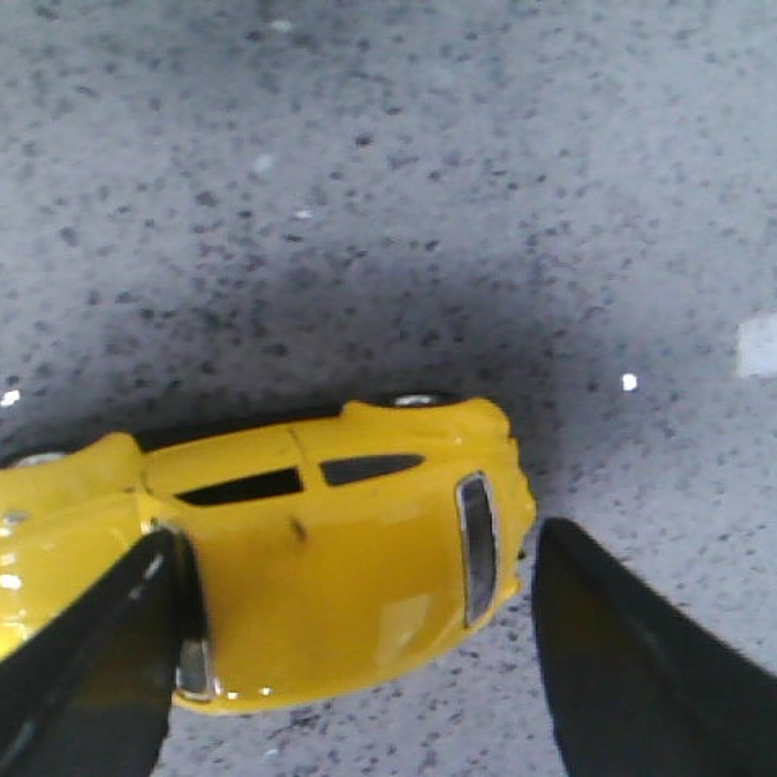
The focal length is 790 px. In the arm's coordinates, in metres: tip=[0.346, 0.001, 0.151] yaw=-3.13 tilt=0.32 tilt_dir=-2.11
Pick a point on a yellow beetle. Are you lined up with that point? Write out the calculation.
Yellow beetle: pixel (355, 534)
Spot straight below the gripper: (370, 586)
Error right in the picture ≈ -0.002 m
Error up in the picture ≈ 0.009 m
Picture right, in the arm's axes = (cos(yaw), sin(yaw)) = (cos(-3.13), sin(-3.13)) = (-1.000, -0.012)
Picture up, in the arm's axes = (-sin(yaw), cos(yaw)) = (0.012, -1.000)
Move = error right × picture right + error up × picture up = -0.002 × (-1.000, -0.012) + 0.009 × (0.012, -1.000) = (0.002, -0.009) m
Target = tip + move = (0.346, 0.001) + (0.002, -0.009) = (0.348, -0.008) m
Distance to move = √(0.002² + (-0.009)²) = 0.009 m
Lined up (within 0.02 m)? 0.009 < 0.02, so yes
